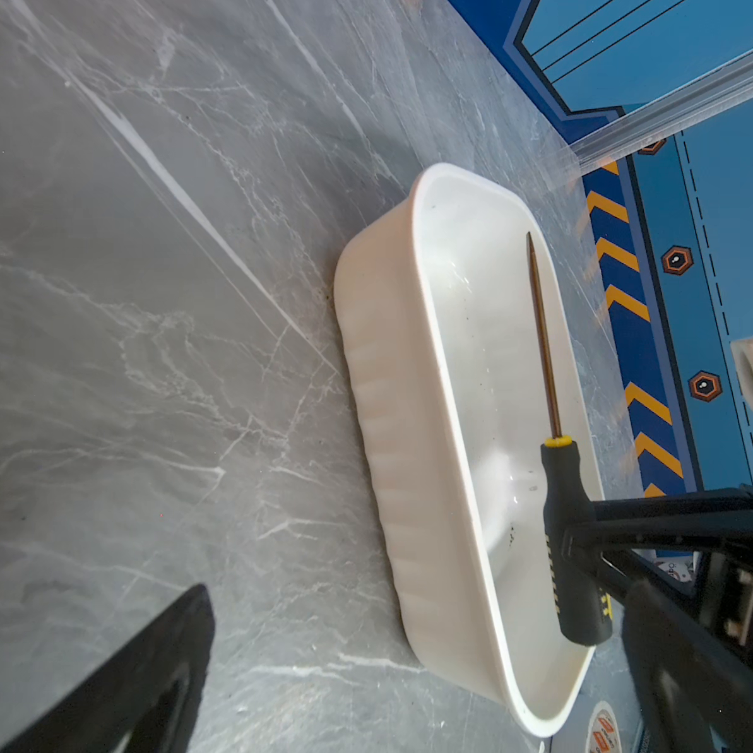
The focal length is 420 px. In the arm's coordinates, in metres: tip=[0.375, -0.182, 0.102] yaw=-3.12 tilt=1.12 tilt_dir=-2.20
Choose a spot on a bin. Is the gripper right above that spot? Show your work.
Bin: at (388, 422)
Spot straight below the gripper: (216, 583)
Offset right in the picture ≈ 0.055 m
Offset up in the picture ≈ 0.059 m
Picture right, in the arm's axes = (cos(yaw), sin(yaw)) = (cos(-3.12), sin(-3.12)) = (-1.000, -0.022)
Picture up, in the arm's axes = (-sin(yaw), cos(yaw)) = (0.022, -1.000)
Move = offset right × picture right + offset up × picture up = 0.055 × (-1.000, -0.022) + 0.059 × (0.022, -1.000) = (-0.054, -0.060) m
Goal = tip + move = (0.375, -0.182) + (-0.054, -0.060) = (0.321, -0.242) m
Length of the move = √((-0.054)² + (-0.060)²) = 0.081 m
Lined up (within 0.02 m)? 0.081 ≥ 0.02, so no
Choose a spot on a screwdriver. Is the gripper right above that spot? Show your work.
Screwdriver: at (565, 495)
Spot straight below the gripper: (216, 583)
Offset right in the picture ≈ 0.131 m
Offset up in the picture ≈ 0.030 m
Picture right, in the arm's axes = (cos(yaw), sin(yaw)) = (cos(-3.12), sin(-3.12)) = (-1.000, -0.022)
Picture up, in the arm's axes = (-sin(yaw), cos(yaw)) = (0.022, -1.000)
Move = offset right × picture right + offset up × picture up = 0.131 × (-1.000, -0.022) + 0.030 × (0.022, -1.000) = (-0.130, -0.033) m
Goal = tip + move = (0.375, -0.182) + (-0.130, -0.033) = (0.245, -0.215) m
Length of the move = √((-0.130)² + (-0.033)²) = 0.134 m
Lined up (within 0.02 m)? 0.134 ≥ 0.02, so no
